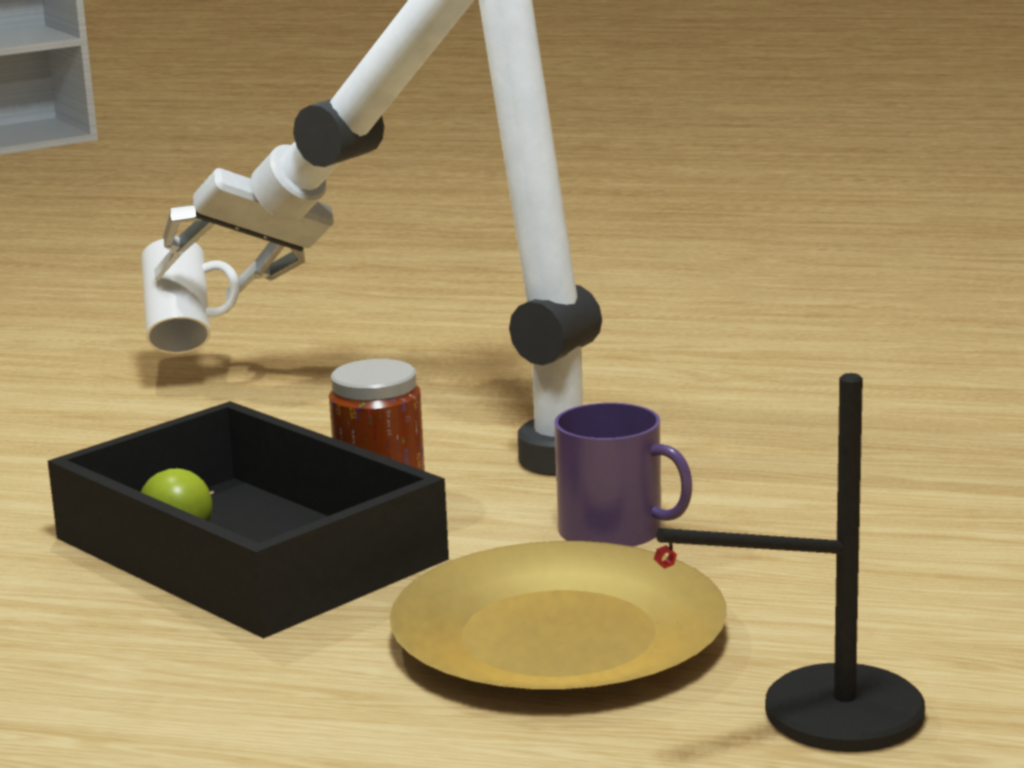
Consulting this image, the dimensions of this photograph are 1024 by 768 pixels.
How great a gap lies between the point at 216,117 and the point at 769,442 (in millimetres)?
1843

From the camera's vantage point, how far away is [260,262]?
2121 mm

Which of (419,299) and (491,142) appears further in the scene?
(491,142)

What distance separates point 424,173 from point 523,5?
1.30 metres

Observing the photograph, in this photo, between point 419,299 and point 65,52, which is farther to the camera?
point 65,52

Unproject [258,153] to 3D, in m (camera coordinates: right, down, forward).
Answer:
(-0.410, -0.373, 3.251)

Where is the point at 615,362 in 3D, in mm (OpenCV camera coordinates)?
(113, -23, 2194)

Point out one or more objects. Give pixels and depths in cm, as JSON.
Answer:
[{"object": "plate", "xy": [557, 615], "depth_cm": 159.8}]

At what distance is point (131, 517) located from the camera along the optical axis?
66.41 inches

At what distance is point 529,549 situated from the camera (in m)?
1.68

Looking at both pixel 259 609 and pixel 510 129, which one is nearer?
pixel 259 609

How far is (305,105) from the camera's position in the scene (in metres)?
3.61

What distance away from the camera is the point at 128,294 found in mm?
2514

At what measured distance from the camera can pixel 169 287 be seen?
2116mm

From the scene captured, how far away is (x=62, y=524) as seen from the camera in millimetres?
1777

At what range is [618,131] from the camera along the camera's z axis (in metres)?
3.31

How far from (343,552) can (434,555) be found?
104mm

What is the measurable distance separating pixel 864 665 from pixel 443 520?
0.40 m
